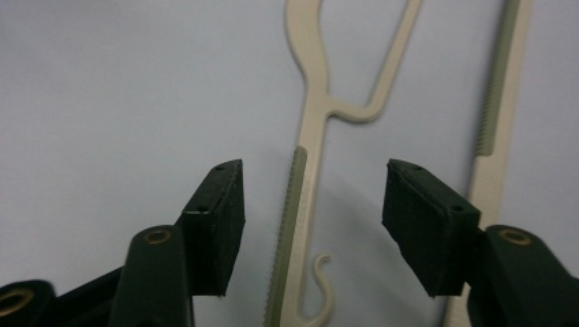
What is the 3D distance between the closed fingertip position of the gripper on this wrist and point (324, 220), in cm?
1.8

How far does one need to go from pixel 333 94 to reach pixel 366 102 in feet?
0.05

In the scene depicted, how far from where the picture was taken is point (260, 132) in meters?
0.14

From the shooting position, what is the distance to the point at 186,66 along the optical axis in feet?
0.49

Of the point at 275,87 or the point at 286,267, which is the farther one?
the point at 275,87

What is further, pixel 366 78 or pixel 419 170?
pixel 366 78

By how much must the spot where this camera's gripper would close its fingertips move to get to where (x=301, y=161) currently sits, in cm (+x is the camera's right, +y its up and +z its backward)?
(-0.4, 0.9, -1.4)

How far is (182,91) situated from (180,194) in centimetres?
5.2

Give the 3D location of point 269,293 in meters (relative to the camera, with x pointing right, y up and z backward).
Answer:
(-0.007, -0.048, -0.110)

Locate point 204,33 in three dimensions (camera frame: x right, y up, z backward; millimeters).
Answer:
(-45, 70, -157)

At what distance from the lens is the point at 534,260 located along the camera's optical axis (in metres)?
0.06

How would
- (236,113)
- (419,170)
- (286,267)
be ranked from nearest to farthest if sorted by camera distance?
(419,170) → (286,267) → (236,113)

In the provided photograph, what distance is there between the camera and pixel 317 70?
0.479 ft

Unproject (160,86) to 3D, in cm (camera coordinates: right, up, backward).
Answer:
(-6.3, 3.8, -14.5)

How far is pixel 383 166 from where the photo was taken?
0.426ft

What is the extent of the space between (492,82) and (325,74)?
0.08 m

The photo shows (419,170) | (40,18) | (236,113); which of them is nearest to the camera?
(419,170)

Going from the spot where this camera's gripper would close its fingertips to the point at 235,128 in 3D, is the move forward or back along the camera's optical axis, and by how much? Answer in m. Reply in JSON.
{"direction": "forward", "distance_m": 0.024}

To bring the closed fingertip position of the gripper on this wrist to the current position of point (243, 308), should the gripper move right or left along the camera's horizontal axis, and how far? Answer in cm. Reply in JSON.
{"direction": "left", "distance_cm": 2.5}

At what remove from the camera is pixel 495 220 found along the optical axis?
0.390 feet

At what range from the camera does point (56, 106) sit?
0.14 meters

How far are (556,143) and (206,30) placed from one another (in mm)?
179

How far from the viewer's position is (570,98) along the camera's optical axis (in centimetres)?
14.4

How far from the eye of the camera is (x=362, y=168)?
13.0cm

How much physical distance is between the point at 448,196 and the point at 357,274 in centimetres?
5.4

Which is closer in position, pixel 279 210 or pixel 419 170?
pixel 419 170

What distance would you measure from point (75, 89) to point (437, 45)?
0.18m
